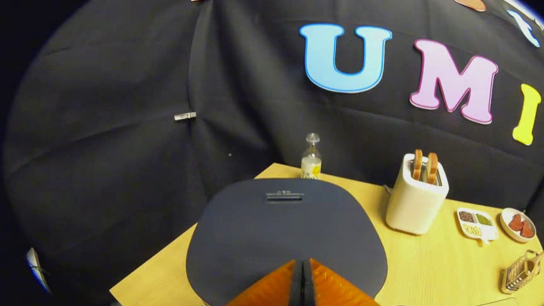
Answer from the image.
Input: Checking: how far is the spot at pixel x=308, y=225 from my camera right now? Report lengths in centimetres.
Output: 20.5 cm
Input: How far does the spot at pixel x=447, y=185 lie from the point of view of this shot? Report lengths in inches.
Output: 13.5 in
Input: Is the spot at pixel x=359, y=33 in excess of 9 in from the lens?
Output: yes
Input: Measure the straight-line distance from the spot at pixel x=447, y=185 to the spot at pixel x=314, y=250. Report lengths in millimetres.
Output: 419 mm
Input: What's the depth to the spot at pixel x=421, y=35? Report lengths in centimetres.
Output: 44.1 cm
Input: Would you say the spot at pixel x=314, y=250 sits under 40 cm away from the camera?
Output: yes
